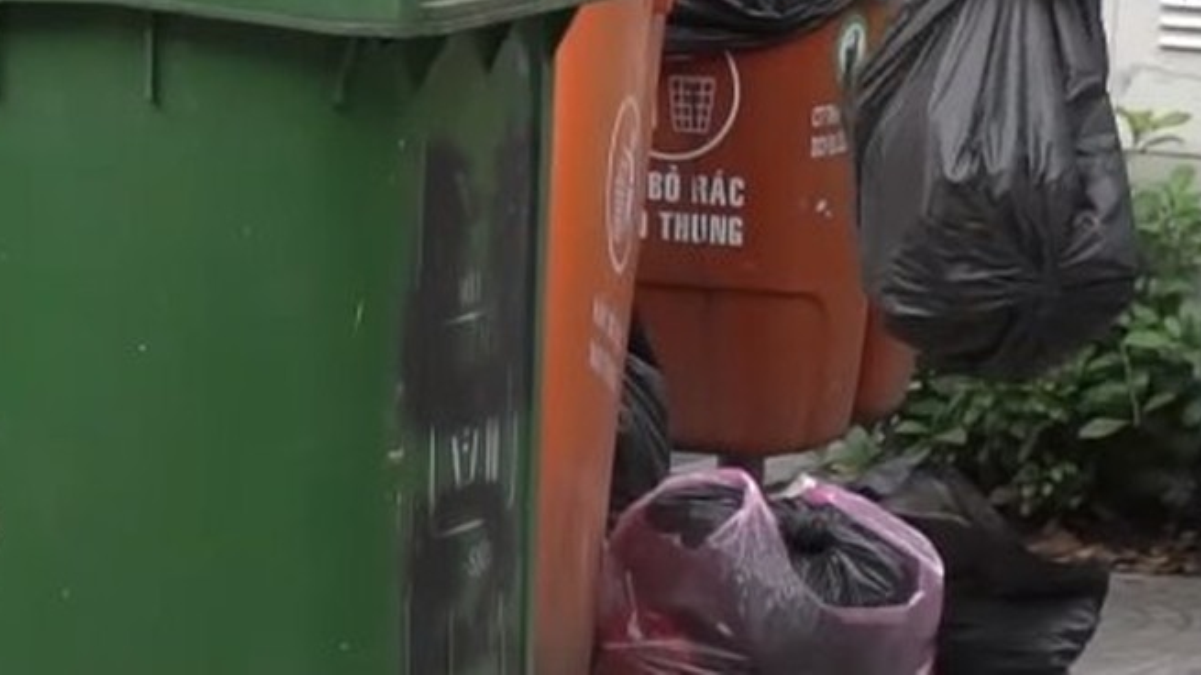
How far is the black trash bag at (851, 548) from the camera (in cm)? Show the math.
Edge pixels: (772, 501), (913, 594)
Physical size ≈ 21.7 cm
Size in pixels = √((913 − 772)² + (594 − 501)²) = 169 px
Focal length ≈ 4300 px
Distance from the camera = focal length × physical size / size in pixels = 4300 × 21.7 / 169 = 552.1 cm
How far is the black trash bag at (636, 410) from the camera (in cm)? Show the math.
Edge pixels: (636, 326), (615, 518)
Physical size ≈ 25.8 cm
Size in pixels = √((636 − 615)² + (518 − 326)²) = 193 px
Distance from the camera = focal length × physical size / size in pixels = 4300 × 25.8 / 193 = 574.8 cm
